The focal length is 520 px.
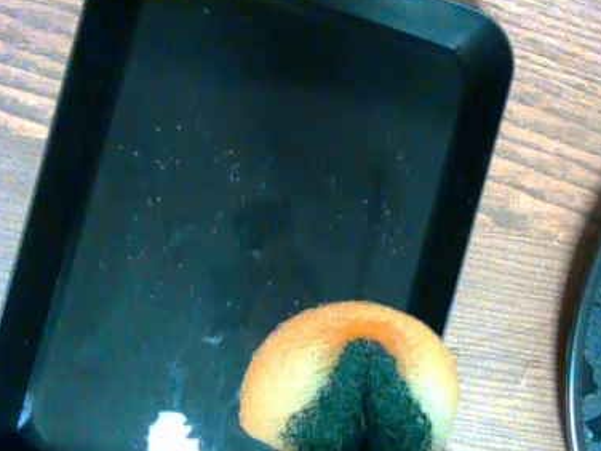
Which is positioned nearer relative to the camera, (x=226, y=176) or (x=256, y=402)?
(x=256, y=402)

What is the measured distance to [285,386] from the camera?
0.076m

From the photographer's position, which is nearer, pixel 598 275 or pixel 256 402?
pixel 256 402

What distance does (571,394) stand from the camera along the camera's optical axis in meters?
0.265

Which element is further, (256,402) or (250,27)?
(250,27)

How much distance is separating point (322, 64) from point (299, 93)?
1.9 centimetres

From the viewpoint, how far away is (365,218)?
0.272 m

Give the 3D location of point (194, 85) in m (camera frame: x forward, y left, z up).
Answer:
(0.265, 0.051, 0.069)

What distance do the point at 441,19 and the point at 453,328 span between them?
0.162 meters

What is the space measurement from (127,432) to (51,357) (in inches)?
2.02

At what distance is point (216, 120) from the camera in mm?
266

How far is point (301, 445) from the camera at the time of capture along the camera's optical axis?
6.9cm

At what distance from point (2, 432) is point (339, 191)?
19.4 centimetres

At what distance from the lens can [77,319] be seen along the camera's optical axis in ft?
0.858

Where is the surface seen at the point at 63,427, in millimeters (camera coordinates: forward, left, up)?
(262, 114, -98)

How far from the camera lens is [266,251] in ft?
0.881

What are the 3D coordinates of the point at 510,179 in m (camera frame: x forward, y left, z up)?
(0.281, -0.118, 0.026)

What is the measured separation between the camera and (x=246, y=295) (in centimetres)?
26.8

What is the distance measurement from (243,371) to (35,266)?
0.351 ft

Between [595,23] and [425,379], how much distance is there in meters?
0.295

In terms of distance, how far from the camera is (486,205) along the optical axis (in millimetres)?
281
